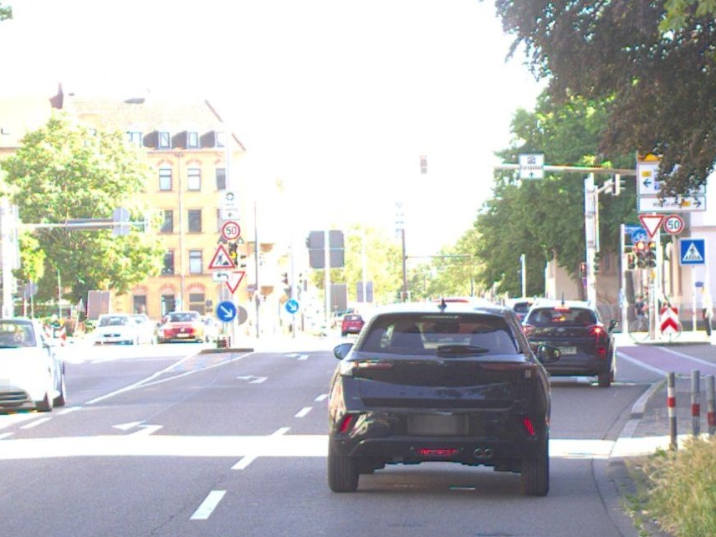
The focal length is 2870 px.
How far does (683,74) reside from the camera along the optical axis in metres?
51.3

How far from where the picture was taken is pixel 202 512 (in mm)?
20355

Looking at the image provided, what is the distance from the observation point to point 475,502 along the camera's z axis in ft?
72.6

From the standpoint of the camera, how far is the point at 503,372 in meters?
21.9

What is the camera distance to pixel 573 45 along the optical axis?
165 feet

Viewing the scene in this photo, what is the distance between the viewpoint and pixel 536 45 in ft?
166

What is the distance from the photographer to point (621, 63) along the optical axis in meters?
49.9

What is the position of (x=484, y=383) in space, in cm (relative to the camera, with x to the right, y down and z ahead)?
(97, 87, 2189)

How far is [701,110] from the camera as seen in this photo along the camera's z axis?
169 ft

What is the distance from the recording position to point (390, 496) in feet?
73.5
